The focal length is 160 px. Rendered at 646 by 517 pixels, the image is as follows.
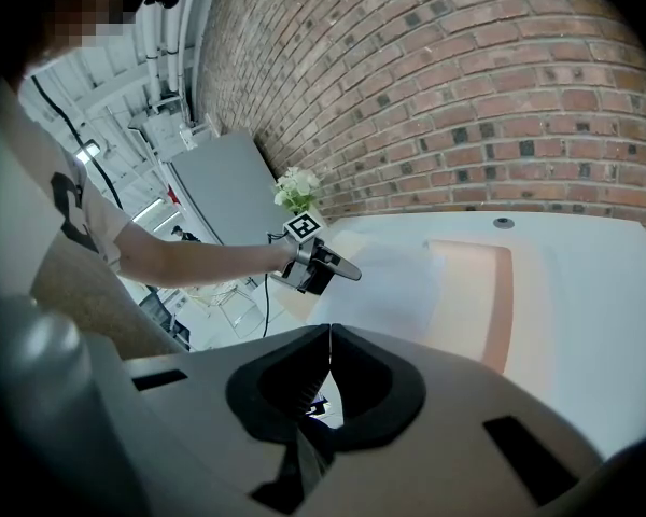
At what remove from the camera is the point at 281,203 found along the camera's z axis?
0.511 m

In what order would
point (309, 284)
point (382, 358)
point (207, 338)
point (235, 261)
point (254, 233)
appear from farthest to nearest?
point (207, 338), point (254, 233), point (309, 284), point (235, 261), point (382, 358)

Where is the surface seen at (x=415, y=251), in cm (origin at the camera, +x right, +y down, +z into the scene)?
(24.2, -1.6, 39.1)

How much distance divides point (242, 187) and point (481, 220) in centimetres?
112.0

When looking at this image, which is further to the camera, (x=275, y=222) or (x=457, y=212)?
(x=275, y=222)

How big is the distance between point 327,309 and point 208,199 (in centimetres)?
88.1

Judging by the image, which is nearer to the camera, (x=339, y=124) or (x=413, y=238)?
(x=413, y=238)

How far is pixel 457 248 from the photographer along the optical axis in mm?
297

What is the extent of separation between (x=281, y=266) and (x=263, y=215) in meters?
0.761

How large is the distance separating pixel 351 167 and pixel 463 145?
0.425 meters

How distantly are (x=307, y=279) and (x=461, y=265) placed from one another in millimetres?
331

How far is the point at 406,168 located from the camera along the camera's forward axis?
0.466m

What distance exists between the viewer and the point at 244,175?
87.0 centimetres

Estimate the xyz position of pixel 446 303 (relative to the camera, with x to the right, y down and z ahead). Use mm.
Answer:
(223, 85, 248)

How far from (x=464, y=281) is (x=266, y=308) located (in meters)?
0.567

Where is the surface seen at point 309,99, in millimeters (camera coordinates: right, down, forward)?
(-64, -650, 499)

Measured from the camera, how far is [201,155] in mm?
698

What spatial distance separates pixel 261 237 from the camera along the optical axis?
0.984 meters

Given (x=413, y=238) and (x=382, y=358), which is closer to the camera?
(x=382, y=358)

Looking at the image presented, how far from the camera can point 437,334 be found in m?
0.219

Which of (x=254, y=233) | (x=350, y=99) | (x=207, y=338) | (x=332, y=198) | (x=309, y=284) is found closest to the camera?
(x=309, y=284)

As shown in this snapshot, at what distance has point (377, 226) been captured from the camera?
1.974 ft

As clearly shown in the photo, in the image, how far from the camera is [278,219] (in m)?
1.043
